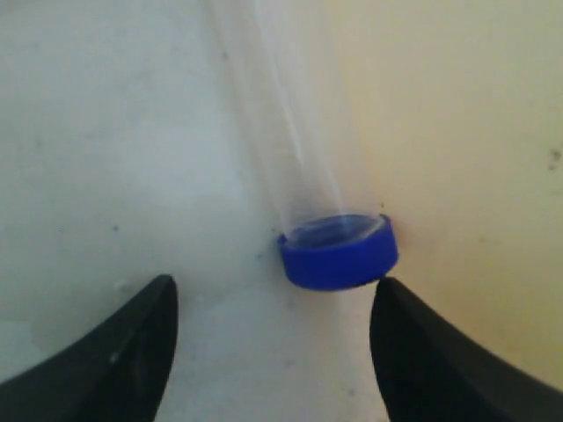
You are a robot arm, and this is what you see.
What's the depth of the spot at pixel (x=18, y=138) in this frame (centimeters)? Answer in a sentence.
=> Looking through the camera, the spot at pixel (x=18, y=138) is about 10.5 cm away.
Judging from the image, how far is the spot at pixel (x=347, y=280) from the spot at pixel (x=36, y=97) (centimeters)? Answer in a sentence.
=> From the spot at pixel (x=347, y=280) to the spot at pixel (x=36, y=97) it is 8.9 cm.
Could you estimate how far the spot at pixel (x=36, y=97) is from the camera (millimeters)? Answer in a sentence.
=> Along the camera's viewing axis, the spot at pixel (x=36, y=97) is 105 mm out.
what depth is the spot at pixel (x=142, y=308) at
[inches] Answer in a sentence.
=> The spot at pixel (x=142, y=308) lies at roughly 3.7 in from the camera.
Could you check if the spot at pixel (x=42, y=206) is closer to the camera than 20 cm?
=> yes
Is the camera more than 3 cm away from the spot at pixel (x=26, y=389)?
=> yes
